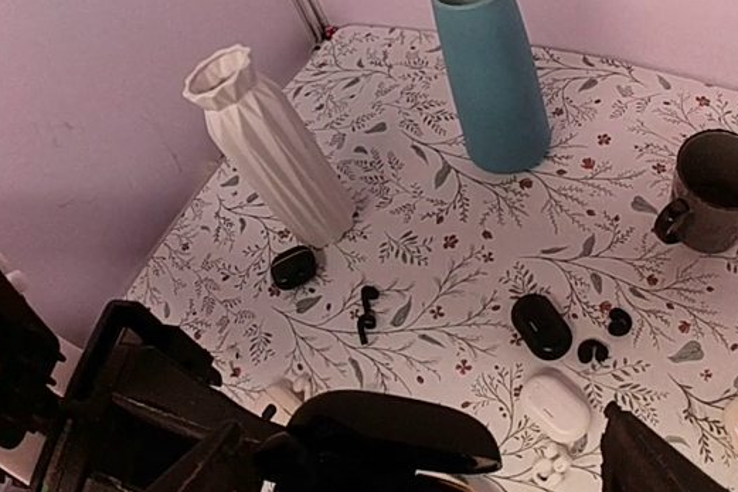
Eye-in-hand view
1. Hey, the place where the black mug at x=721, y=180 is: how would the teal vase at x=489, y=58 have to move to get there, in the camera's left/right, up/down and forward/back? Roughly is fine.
Right by 236 millimeters / down by 106 millimeters / back by 1 millimeter.
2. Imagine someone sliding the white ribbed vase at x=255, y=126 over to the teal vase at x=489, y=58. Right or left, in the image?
Right.
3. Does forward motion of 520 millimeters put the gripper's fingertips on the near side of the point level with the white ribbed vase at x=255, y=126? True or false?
False.
